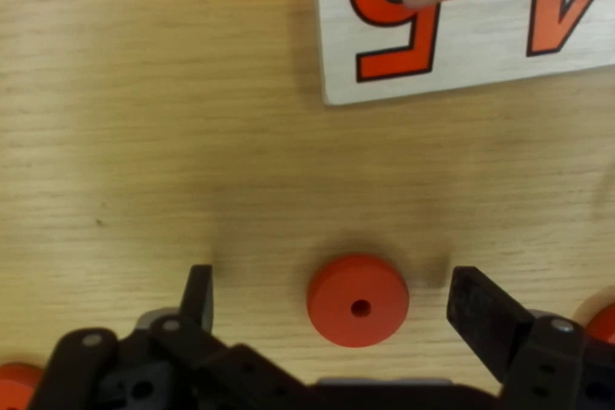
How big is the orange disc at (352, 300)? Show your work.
Physical span ≈ 3.7 cm
Edge pixels: (306, 300), (409, 300)
Span in pixels = 409 − 306 = 103 px
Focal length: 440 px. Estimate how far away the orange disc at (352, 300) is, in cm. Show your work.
Depth = focal length × physical span ÷ span in pixels = 440 × 3.7 ÷ 103 = 15.8 cm
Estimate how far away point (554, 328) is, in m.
0.11
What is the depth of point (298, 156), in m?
0.15
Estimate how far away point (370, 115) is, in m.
0.14
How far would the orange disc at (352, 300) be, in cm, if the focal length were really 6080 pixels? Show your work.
Depth = focal length × physical span ÷ span in pixels = 6080 × 3.7 ÷ 103 = 218.4 cm
